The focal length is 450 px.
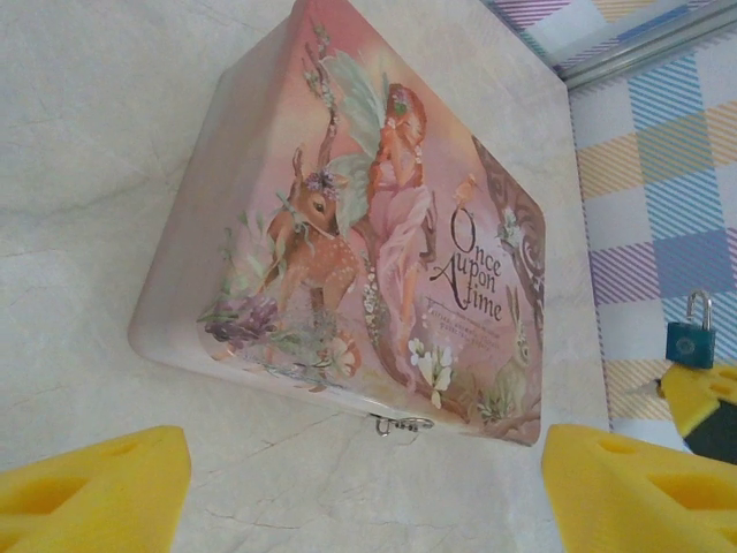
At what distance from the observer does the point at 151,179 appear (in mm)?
222

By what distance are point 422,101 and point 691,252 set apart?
593mm

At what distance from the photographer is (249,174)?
16.5 cm

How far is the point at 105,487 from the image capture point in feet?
0.22

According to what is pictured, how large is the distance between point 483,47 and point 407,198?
388 mm

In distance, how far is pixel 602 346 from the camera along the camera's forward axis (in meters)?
0.71

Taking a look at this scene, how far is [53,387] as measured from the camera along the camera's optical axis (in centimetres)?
18.1

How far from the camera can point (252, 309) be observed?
0.15 meters

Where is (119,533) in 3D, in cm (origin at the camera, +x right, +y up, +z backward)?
(-3.7, -3.9, -6.8)

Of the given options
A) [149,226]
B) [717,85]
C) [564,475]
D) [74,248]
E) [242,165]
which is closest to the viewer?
[564,475]

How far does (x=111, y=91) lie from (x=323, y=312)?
0.498 ft

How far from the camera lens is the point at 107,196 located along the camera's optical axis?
206mm

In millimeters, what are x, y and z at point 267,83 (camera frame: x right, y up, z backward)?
(-39, 80, -185)

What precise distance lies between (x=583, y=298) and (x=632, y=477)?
24.92 inches

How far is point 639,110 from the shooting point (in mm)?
704

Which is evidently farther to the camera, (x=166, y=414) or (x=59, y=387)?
(x=166, y=414)

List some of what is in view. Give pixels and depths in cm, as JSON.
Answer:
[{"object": "pink tin", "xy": [369, 230], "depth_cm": 20.2}, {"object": "padlock", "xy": [691, 336], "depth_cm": 28.1}]

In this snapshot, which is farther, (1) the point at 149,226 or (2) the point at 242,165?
(1) the point at 149,226
